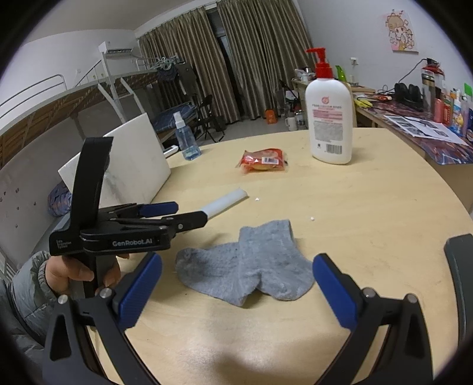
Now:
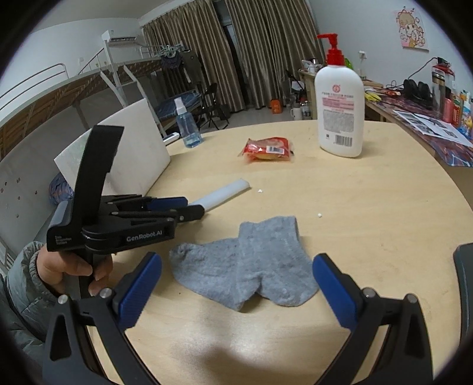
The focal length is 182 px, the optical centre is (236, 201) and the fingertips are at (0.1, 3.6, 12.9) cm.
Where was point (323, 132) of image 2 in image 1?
[315, 142]
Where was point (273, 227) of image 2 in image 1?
[270, 229]
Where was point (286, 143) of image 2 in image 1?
[280, 154]
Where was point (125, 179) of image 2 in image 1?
[129, 190]
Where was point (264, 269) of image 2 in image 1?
[263, 266]
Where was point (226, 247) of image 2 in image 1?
[227, 250]
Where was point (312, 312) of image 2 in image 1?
[309, 307]
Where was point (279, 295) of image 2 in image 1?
[277, 290]
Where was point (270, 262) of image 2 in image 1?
[268, 260]
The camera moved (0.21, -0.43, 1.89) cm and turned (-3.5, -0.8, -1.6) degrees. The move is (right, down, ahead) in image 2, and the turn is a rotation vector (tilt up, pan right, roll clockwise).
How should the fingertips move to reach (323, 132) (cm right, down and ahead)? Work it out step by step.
In image 1: (315, 142)
Lens distortion: too large to triangulate
Depth by eye ≈ 25.2 cm
Right of the camera ≈ 14.0 cm
Down from the camera ≈ -11.0 cm
From the fingertips = (right, down, depth) - fingertips = (14.0, -11.0, 25.2) - (0.1, 3.6, 12.9) = (13.9, -14.6, 12.3) cm
Is that point where the fingertips would close? no
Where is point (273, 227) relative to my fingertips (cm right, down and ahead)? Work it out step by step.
In image 1: (270, 229)
Lens distortion: small
With the camera's turn undone = (270, 229) rotated by (3.5, 0.8, 1.6) degrees = (272, 219)
Disparity in y = 219 - 227 = -8 px, too small to triangulate
Depth by eye ≈ 15.1 cm
Right of the camera = (x - centre x) · depth / focal length = (273 - 236) · 15.1 / 182 = 3.1 cm
Down from the camera = (y - centre y) · depth / focal length = (227 - 201) · 15.1 / 182 = 2.2 cm
From the fingertips = (right, down, depth) - fingertips = (3.1, 2.2, 15.1) - (0.1, 3.6, 12.9) = (3.0, -1.4, 2.2) cm
Is that point where the fingertips would close? no
